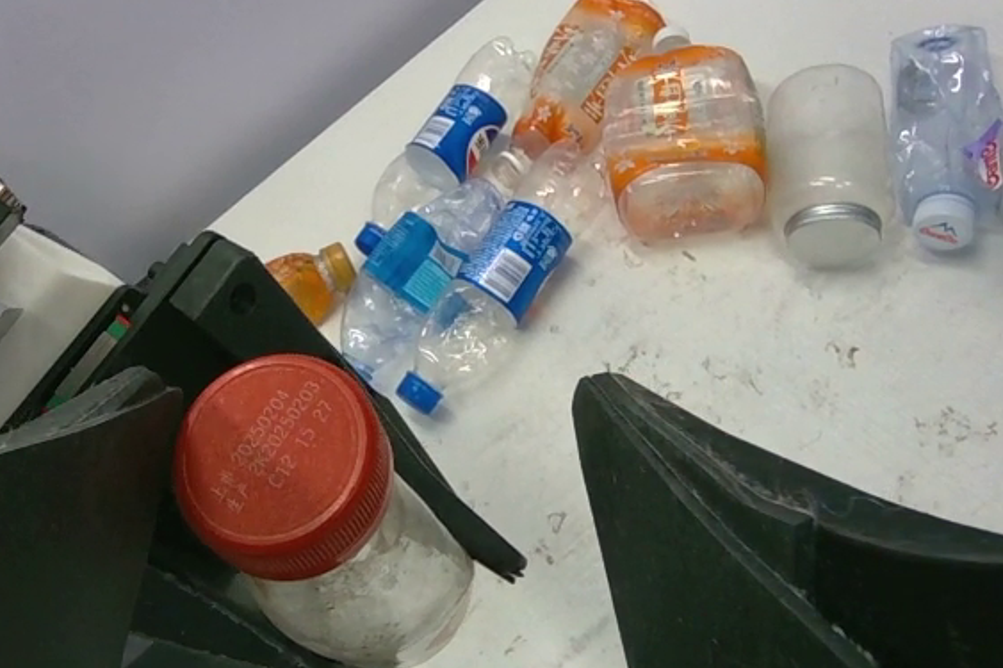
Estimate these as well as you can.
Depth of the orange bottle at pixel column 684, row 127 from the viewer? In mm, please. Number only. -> 542
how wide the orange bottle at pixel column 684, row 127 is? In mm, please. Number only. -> 107
